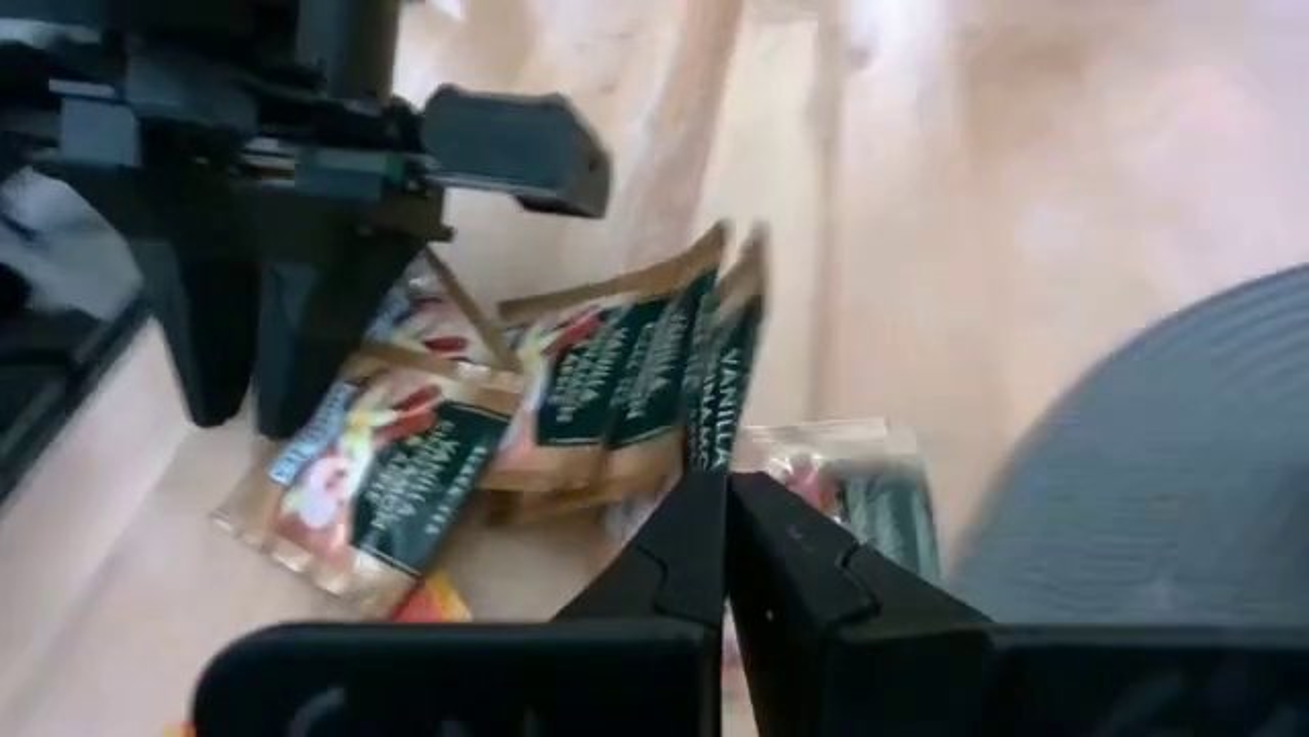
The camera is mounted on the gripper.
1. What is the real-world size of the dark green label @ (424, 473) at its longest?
44 millimetres
